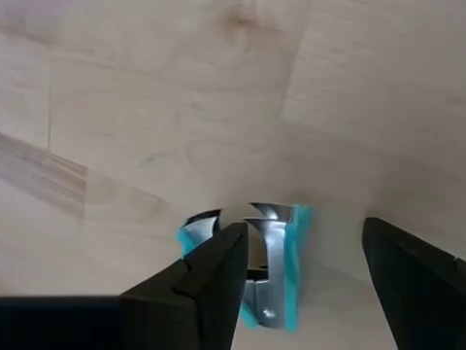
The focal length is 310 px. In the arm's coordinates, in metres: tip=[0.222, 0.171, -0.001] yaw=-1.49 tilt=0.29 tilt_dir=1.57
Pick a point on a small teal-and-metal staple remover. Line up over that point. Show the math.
Small teal-and-metal staple remover: pixel (273, 255)
Spot straight below the gripper: (304, 228)
Offset right in the image ≈ -0.009 m
Offset up in the image ≈ -0.008 m
Image right, in the arm's axes = (cos(yaw), sin(yaw)) = (cos(-1.49), sin(-1.49)) = (0.081, -0.997)
Image up, in the arm's axes = (-sin(yaw), cos(yaw)) = (0.997, 0.081)
Move = offset right × image right + offset up × image up = -0.009 × (0.081, -0.997) + (-0.008) × (0.997, 0.081) = (-0.009, 0.008) m
New position = tip + move = (0.222, 0.171) + (-0.009, 0.008) = (0.213, 0.179) m
Distance to move = √((-0.009)² + 0.008²) = 0.012 m
Lined up to begin with (within 0.02 m)? 0.012 < 0.02, so yes
